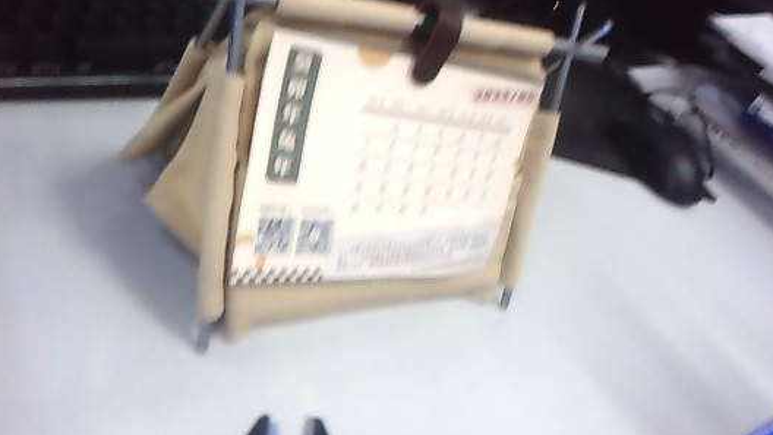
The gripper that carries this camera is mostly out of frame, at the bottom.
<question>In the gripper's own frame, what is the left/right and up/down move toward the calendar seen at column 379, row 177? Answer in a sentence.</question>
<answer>Move the gripper 19 mm to the right and 84 mm down.</answer>
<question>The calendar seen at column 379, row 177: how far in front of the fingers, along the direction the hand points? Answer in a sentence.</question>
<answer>It's 214 mm.</answer>
